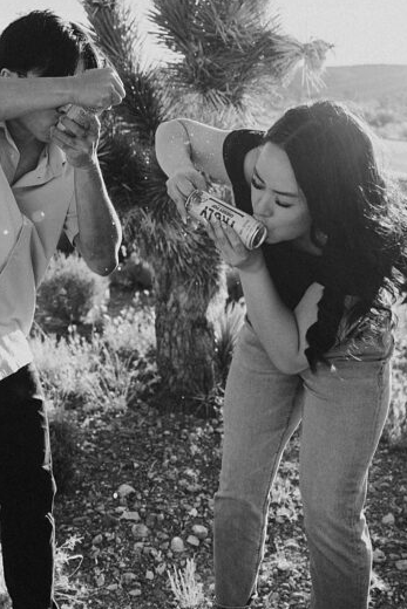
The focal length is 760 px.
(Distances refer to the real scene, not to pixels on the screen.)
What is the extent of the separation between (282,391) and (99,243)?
2.70 ft

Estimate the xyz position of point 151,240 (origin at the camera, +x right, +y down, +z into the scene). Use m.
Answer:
(-0.34, -0.42, 4.94)

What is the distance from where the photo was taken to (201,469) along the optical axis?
470 cm

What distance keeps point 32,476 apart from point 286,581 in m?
1.71

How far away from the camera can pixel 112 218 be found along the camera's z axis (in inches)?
105

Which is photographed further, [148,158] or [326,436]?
[148,158]

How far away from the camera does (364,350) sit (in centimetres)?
251

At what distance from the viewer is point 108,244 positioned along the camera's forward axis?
2.69m

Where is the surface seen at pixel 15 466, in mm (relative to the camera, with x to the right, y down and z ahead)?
(-640, 550, 2590)

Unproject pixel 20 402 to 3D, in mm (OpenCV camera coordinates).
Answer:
(-602, 320, 2484)

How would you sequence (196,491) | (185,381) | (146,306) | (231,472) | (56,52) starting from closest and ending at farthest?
1. (56,52)
2. (231,472)
3. (196,491)
4. (185,381)
5. (146,306)

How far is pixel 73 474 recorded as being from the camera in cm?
444

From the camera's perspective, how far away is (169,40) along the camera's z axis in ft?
15.2

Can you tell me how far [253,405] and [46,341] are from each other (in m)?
3.38

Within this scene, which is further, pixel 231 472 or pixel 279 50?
pixel 279 50

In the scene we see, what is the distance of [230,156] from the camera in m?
2.86

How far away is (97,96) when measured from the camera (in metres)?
2.09

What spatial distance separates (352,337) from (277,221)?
440 mm

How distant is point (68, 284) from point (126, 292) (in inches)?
40.6

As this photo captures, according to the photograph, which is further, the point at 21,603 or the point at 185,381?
the point at 185,381

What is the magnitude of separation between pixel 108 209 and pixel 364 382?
1033 mm

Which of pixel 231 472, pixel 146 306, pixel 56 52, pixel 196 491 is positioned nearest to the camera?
pixel 56 52

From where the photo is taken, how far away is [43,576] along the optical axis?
284cm
